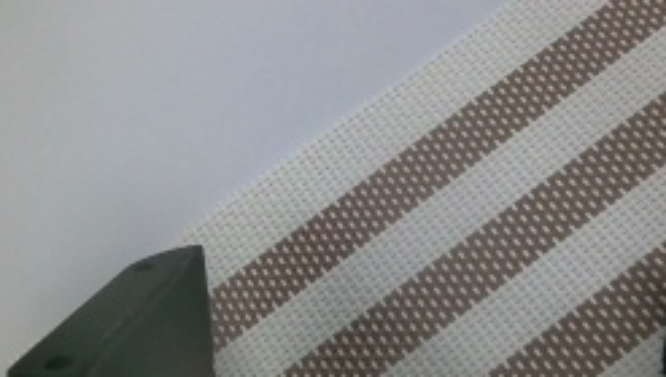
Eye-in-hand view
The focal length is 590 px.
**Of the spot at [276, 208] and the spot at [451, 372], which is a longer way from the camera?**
the spot at [276, 208]

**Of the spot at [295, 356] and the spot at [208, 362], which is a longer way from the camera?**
the spot at [295, 356]

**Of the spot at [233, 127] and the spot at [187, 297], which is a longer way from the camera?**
the spot at [233, 127]

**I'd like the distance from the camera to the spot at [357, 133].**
13cm

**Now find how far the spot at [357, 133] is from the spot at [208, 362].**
6cm

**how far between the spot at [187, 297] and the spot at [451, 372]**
5cm

